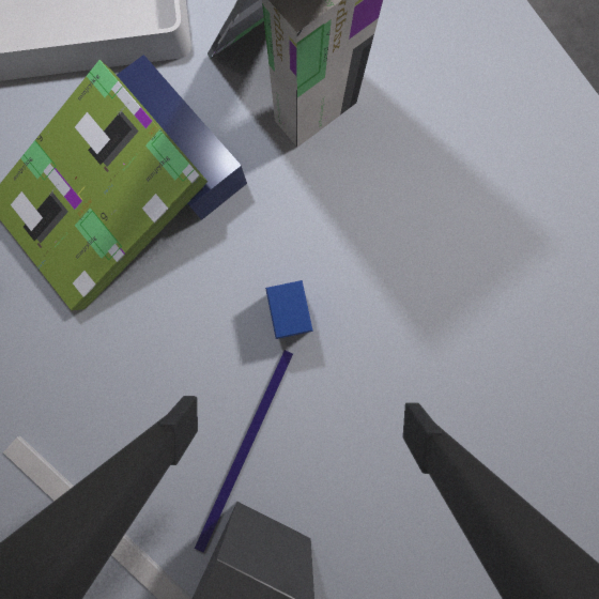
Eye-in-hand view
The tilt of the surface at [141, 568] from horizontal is 0°.
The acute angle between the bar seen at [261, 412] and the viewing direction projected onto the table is 21°.
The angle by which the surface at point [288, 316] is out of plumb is 90°.
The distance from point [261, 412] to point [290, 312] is 9.8 centimetres.
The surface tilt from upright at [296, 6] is 90°.
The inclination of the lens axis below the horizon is 84°.
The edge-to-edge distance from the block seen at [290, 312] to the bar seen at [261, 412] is 1.1 centimetres.
